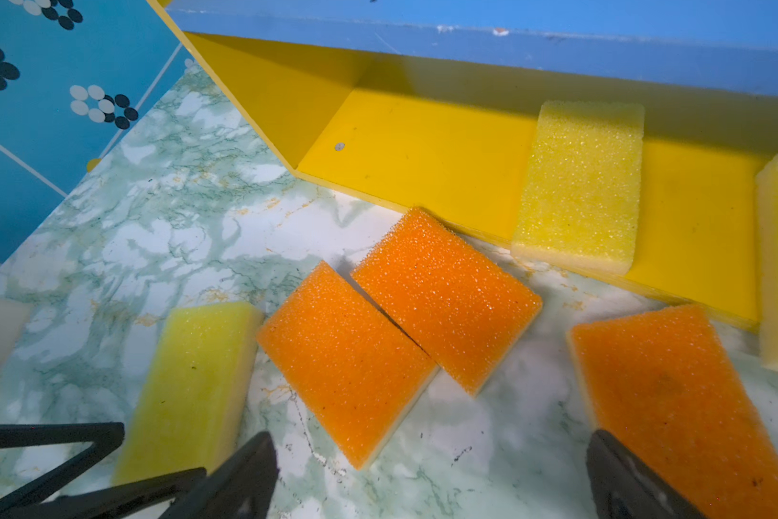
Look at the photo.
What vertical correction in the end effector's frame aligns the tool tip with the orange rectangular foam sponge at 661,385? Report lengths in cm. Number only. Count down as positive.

3

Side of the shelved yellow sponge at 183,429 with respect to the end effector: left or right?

left

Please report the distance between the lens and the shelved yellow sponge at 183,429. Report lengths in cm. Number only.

21

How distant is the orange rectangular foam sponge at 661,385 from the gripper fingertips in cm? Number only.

14

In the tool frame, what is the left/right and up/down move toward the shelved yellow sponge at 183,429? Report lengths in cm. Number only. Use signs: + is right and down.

(-16, 10)

